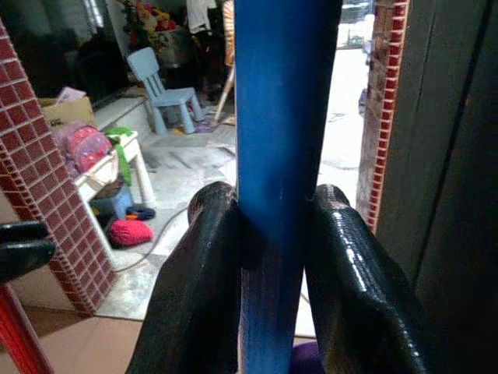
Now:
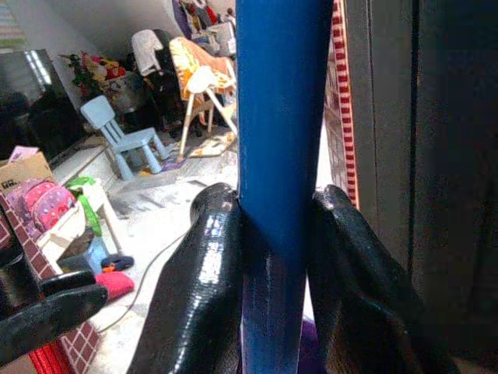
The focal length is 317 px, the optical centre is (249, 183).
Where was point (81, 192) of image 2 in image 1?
[118, 142]
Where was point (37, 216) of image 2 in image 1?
[77, 158]
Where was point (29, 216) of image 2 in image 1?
[71, 156]
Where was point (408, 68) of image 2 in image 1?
[460, 84]
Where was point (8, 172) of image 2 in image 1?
[57, 112]
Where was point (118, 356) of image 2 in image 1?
[130, 296]
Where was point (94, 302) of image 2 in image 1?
moved
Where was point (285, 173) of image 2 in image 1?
moved
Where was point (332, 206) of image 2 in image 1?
on the gripper
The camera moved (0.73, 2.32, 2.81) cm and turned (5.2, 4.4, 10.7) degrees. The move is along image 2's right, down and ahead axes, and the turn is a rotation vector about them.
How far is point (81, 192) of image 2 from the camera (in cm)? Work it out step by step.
Match in image 1: (118, 142)
Lens distortion: small
With the camera's turn undone = (118, 142) rotated by (-5.2, -4.4, -10.7) degrees = (86, 198)
Shift in y = 198 − 192 = 6 px, too small to triangulate
Depth ≈ 130.8 cm
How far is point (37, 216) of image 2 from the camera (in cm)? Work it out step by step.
Match in image 1: (77, 158)
Lens distortion: small
With the camera's turn undone = (77, 158) rotated by (-5.2, -4.4, -10.7) degrees = (45, 222)
Shift in x = 45 − 37 = 8 px, too small to triangulate
Depth ≈ 105.4 cm
